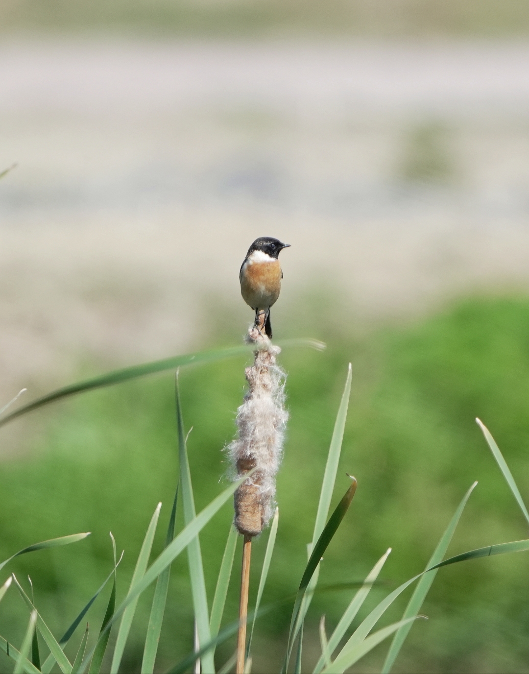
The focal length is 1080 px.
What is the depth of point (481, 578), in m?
2.070
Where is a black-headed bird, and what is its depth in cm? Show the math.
Position in the image: (261, 278)
Endpoints: (260, 329), (264, 236)
Size in pixels = sqrt((264 - 260)^2 + (329 - 236)^2) = 93 px
Physical size: about 12.5 cm
Depth = focal length * physical size / size in pixels = 1080 * 12.5 / 93 = 145.2 cm
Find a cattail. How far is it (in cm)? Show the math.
Position in the image: (258, 438)
Endpoints: (252, 535), (266, 337)
Size in pixels = sqrt((266 - 252)^2 + (535 - 337)^2) = 198 px
Physical size: about 20.4 cm
Depth = focal length * physical size / size in pixels = 1080 * 20.4 / 198 = 111.3 cm
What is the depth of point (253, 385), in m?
1.100
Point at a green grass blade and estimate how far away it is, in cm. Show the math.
Position in the image: (326, 490)
Endpoints: (294, 637), (350, 365)
Size in pixels = sqrt((350 - 294)^2 + (637 - 365)^2) = 278 px
Physical size: about 29.4 cm
Depth = focal length * physical size / size in pixels = 1080 * 29.4 / 278 = 114.2 cm
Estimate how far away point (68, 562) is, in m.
2.083
